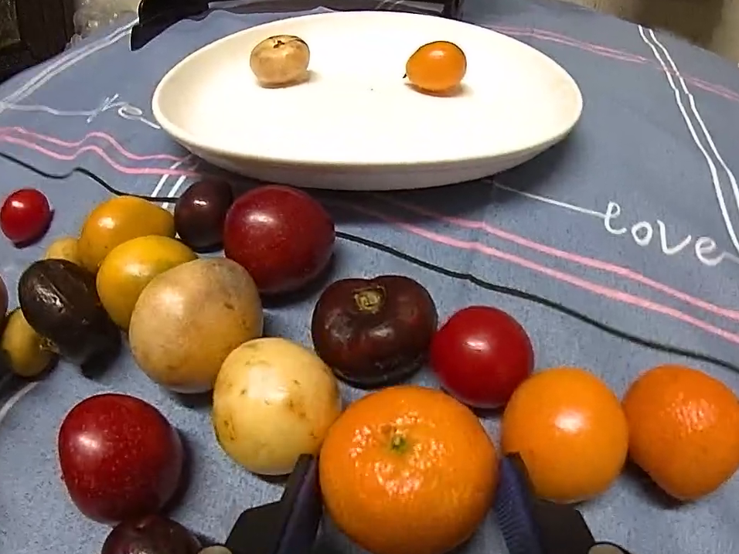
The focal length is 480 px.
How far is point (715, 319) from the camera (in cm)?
17.9
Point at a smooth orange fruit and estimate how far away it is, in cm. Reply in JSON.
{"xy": [408, 461], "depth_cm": 10.4}
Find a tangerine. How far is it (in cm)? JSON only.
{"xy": [687, 423], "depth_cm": 11.4}
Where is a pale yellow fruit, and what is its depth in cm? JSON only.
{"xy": [274, 395], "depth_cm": 11.6}
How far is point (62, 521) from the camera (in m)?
0.113
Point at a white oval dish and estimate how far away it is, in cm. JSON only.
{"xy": [356, 126], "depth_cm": 24.9}
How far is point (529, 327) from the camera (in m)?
0.174
